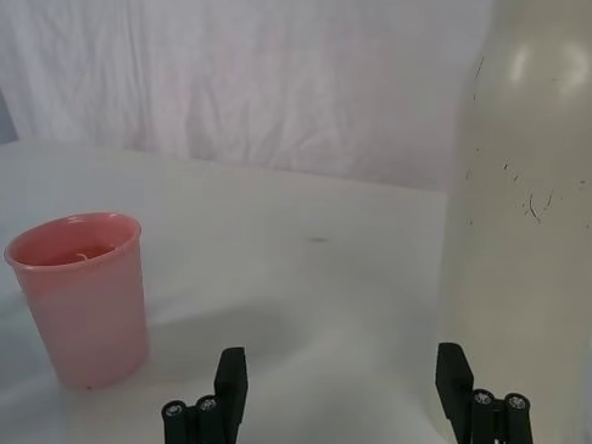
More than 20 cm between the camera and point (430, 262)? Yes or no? yes
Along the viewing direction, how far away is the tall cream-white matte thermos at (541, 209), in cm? 16.3 cm
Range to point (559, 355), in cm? 18.7 cm
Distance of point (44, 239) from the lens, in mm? 285 mm
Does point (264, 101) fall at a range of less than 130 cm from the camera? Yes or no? yes
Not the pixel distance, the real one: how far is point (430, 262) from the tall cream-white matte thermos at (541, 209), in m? 0.235 m
